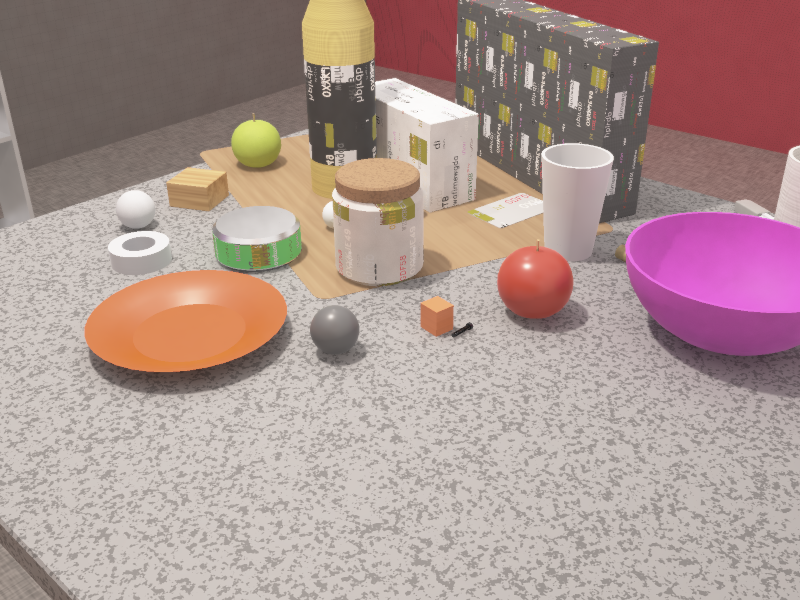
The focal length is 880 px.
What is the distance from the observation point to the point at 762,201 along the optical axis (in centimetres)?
328.3

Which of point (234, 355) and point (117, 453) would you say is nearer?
point (117, 453)

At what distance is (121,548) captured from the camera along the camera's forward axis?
529mm

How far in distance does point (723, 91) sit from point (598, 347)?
3433 mm

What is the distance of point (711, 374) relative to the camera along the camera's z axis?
2.243 ft

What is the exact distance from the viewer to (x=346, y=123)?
0.944 meters

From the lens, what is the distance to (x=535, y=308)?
2.399 feet

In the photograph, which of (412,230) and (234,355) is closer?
(234,355)

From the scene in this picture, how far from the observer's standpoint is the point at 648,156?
145.83 inches

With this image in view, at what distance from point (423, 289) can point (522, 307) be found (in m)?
0.109

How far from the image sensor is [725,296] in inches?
30.59

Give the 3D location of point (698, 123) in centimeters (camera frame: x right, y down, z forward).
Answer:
(132.9, -78.6, 391.1)

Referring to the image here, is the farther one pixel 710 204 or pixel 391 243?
pixel 710 204

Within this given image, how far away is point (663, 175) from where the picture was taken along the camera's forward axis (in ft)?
11.538

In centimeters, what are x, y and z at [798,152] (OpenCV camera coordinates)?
(36.5, -13.5, 80.5)

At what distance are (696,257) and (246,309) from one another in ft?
1.325

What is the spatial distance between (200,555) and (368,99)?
0.568 m
